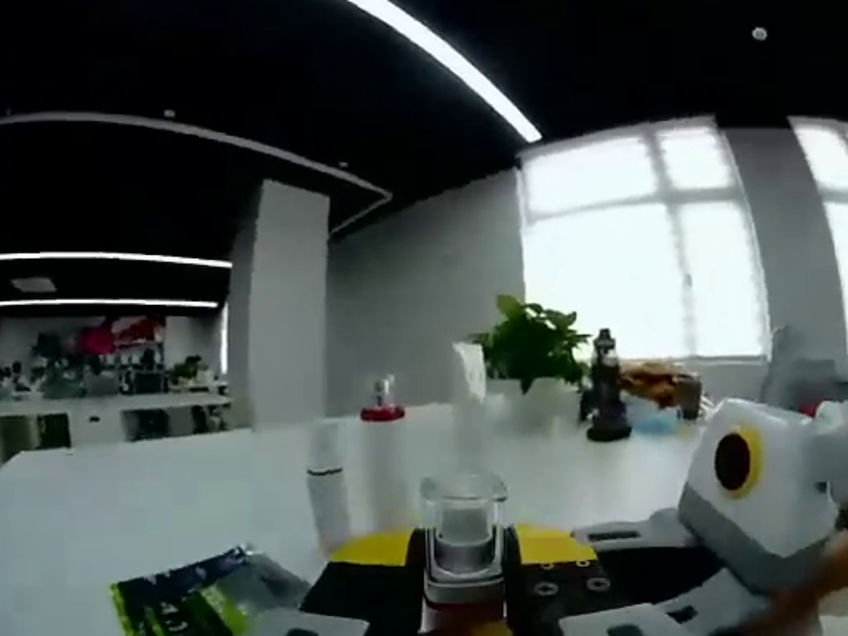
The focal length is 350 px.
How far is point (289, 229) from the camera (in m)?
2.534
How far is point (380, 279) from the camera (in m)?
3.352
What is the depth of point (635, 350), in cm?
202.9
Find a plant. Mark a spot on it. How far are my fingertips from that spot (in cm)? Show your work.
Where the fingertips would meet: at (447, 503), depth ≈ 12.4 cm
Plant: at (530, 346), depth ≈ 92.1 cm
Forward = object depth - fingertip depth = 92.1 - 12.4 = 79.7 cm
Right of the fingertips ≈ 20.7 cm
Down from the fingertips ≈ -10.7 cm
Total distance = √(forward² + right² + down²) = √(79.7² + 20.7² + (-10.7)²) = 83.0 cm
